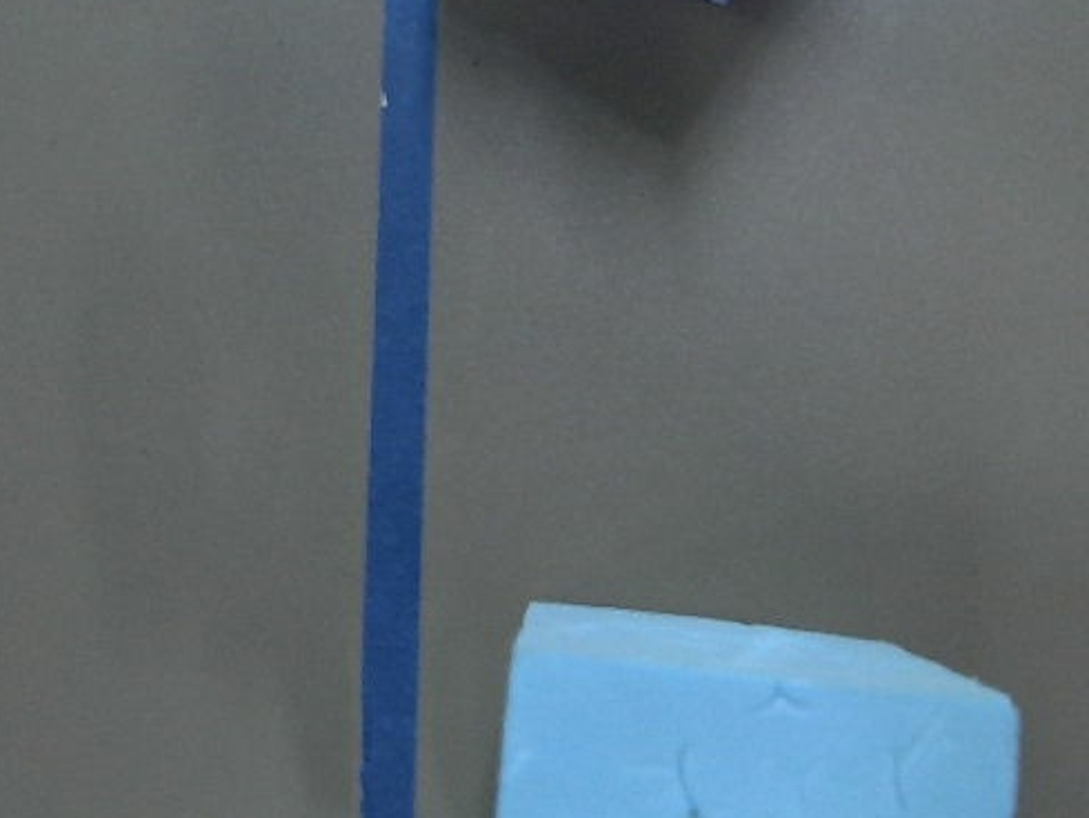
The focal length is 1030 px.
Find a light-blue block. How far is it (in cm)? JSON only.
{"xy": [712, 776], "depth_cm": 12.0}
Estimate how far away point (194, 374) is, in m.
0.187
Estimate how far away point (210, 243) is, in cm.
18.9
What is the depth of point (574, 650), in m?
0.126
